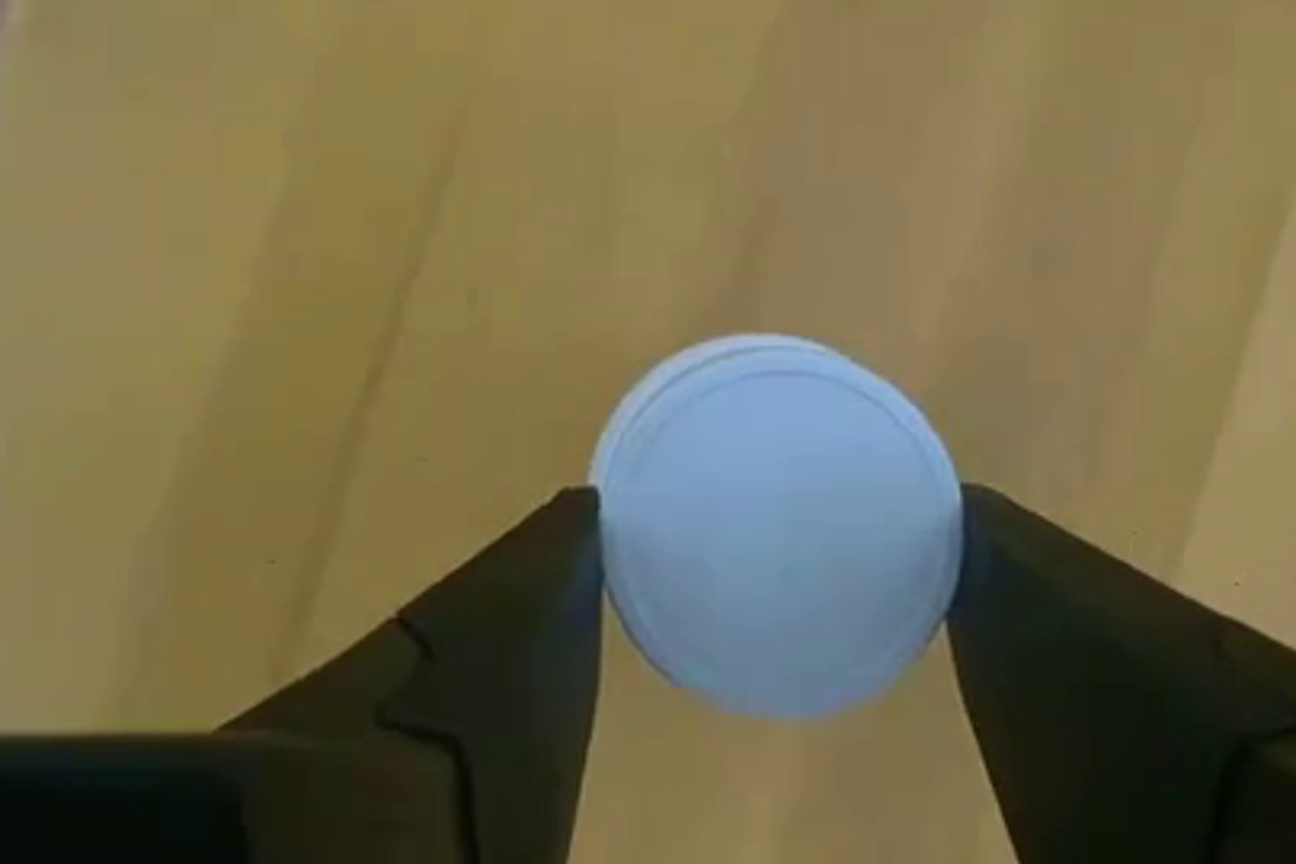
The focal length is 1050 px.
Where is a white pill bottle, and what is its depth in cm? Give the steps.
Position in the image: (776, 526)
Opposite edges: (753, 335), (809, 715)
Size in pixels = √((809 − 753)² + (715 − 335)²) = 384 px
True size ≈ 3.7 cm
Depth = focal length × true size ÷ size in pixels = 1050 × 3.7 ÷ 384 = 10.1 cm
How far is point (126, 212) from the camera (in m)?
0.172
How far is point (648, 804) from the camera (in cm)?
17.8
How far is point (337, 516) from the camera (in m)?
0.175
